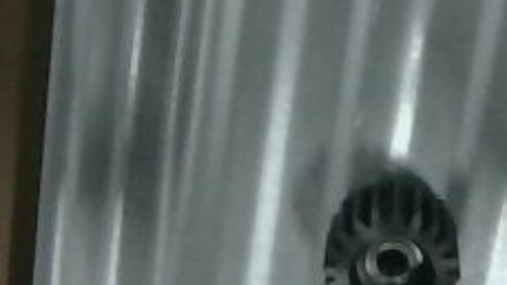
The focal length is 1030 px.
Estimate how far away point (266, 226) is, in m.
0.171
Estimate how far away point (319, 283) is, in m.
0.172
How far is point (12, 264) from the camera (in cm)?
17.7
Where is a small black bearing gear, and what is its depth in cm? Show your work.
Location: (392, 241)
Edges: (323, 259), (457, 244)
Size in the image = √((457 − 323)² + (259 − 244)²) = 135 px
Real size ≈ 2.1 cm
Depth = focal length × real size / size in the image = 1030 × 2.1 / 135 = 16.0 cm
